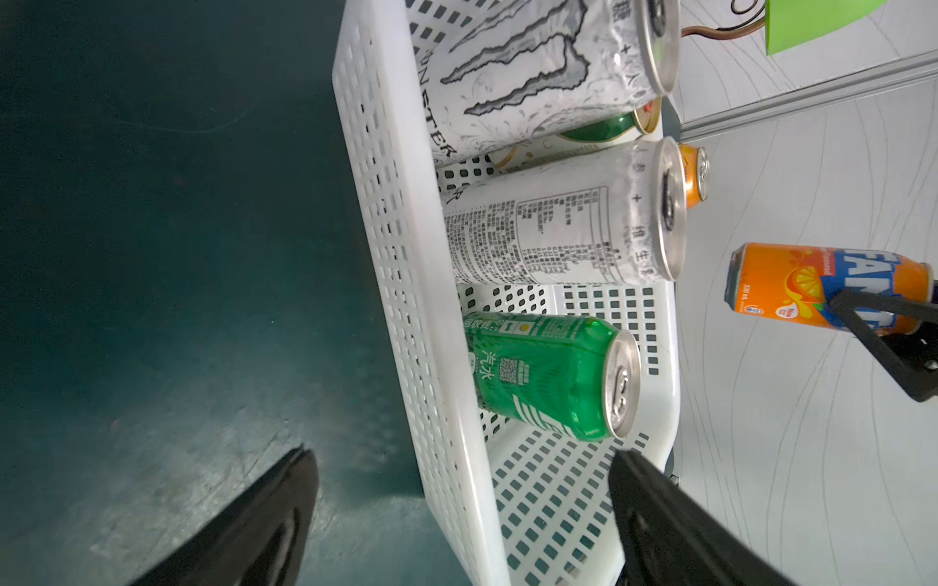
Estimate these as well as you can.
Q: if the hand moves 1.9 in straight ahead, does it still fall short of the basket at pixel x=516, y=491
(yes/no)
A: yes
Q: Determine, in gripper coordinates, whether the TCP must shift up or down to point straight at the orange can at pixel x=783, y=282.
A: down
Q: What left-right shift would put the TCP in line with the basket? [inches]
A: right by 1.5 in
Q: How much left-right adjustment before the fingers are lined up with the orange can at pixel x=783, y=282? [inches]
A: right by 10.7 in
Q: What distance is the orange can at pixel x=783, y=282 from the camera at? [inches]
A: 11.0 in
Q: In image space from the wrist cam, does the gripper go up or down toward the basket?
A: down
